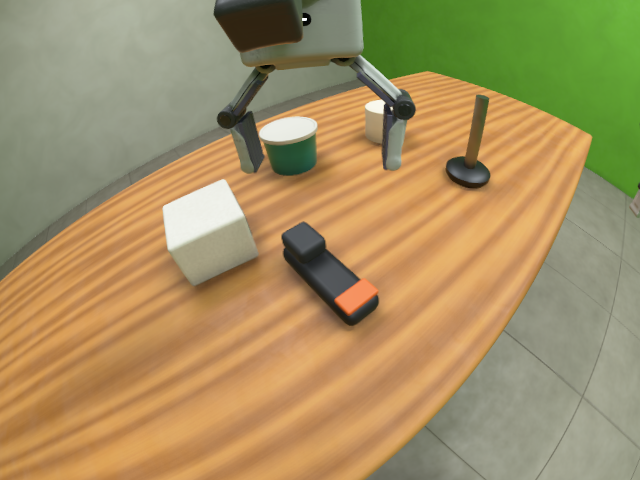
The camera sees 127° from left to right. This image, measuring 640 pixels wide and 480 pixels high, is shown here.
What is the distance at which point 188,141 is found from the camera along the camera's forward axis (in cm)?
299.2

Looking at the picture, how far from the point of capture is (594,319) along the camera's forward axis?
1043 mm

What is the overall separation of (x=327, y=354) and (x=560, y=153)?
33.29 inches

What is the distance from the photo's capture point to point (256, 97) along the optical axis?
3234mm

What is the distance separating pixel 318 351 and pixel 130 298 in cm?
33.3

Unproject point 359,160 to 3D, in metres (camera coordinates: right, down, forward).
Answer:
(0.088, -0.177, 0.619)

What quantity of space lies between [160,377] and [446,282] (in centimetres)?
41.8

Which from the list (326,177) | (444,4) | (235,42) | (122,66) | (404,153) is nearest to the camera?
(235,42)

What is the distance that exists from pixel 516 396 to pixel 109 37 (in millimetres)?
4008

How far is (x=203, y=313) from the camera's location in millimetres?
383

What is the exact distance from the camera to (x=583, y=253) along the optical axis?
4.435 ft

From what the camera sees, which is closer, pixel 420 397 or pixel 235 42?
pixel 235 42

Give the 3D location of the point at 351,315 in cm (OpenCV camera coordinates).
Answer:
(3.7, 9.0, 33.3)

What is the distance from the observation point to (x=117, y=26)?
174.2 centimetres

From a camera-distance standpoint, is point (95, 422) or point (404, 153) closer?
point (95, 422)

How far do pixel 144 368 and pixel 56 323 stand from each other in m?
0.27

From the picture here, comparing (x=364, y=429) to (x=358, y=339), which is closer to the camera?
(x=364, y=429)

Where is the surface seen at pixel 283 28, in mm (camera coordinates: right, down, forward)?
(-11, -65, 71)

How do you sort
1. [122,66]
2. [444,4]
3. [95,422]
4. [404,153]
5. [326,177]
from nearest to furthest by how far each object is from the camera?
[95,422] → [326,177] → [404,153] → [122,66] → [444,4]

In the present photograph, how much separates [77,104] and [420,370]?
3.36 metres

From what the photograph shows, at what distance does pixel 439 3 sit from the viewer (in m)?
2.31

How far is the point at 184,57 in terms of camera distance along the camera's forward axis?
2.40 meters

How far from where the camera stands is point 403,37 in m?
3.00
